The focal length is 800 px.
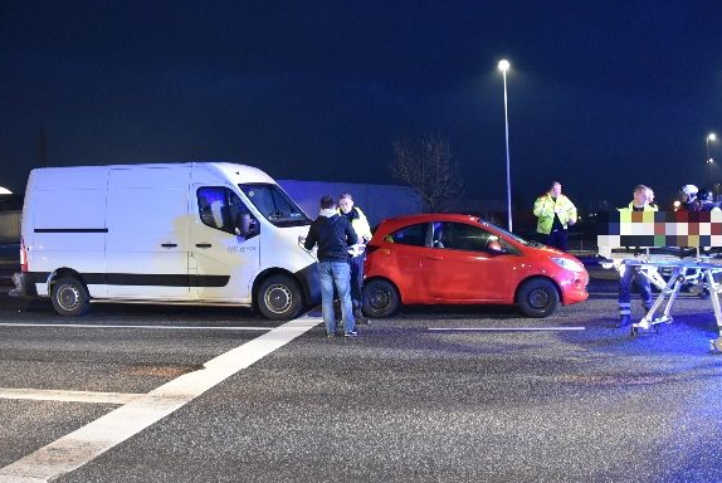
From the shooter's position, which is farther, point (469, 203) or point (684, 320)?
point (469, 203)

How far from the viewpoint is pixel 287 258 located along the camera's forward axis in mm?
11142

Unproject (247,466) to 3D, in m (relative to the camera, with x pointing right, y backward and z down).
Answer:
(-0.73, -5.21, 1.44)

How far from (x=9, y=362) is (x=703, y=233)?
25.4ft

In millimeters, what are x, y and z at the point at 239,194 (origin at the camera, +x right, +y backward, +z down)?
(-1700, -11337, -662)

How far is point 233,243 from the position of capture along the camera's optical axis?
37.2ft

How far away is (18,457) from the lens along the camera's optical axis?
5.52 metres

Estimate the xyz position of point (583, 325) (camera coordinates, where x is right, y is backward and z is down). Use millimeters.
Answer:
(2900, -10413, 1093)

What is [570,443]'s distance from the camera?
215 inches

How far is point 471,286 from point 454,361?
293cm

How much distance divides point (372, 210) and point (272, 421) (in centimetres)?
3445

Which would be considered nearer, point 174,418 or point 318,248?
point 174,418

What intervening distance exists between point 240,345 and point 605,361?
13.6ft

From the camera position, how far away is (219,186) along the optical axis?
1149cm

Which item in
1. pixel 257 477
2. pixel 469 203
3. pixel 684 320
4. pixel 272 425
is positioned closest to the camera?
pixel 257 477

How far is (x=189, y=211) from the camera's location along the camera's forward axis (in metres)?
11.6

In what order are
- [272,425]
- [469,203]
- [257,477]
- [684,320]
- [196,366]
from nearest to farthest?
[257,477]
[272,425]
[196,366]
[684,320]
[469,203]

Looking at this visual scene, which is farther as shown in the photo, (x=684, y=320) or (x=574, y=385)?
(x=684, y=320)

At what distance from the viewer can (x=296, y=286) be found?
11.2 meters

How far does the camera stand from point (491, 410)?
6.38 m

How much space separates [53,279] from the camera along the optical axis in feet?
41.0

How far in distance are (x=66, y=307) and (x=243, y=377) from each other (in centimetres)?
580

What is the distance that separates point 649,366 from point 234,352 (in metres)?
4.43
